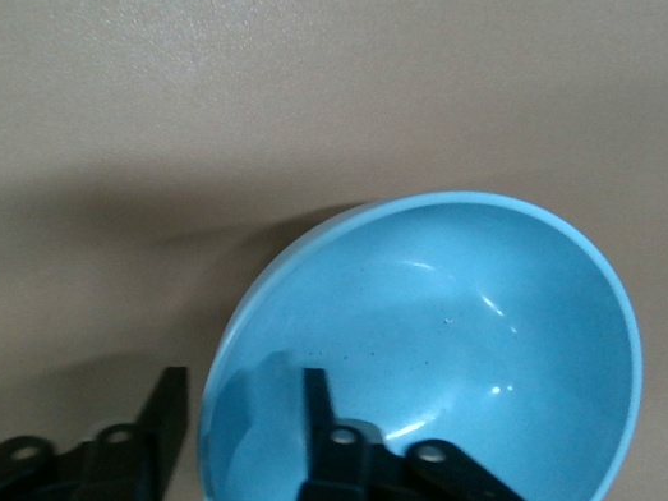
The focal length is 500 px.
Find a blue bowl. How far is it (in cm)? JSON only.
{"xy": [464, 318], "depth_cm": 18.4}
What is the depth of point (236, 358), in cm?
15.3
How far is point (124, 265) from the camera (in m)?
0.166
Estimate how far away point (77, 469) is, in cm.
11.0
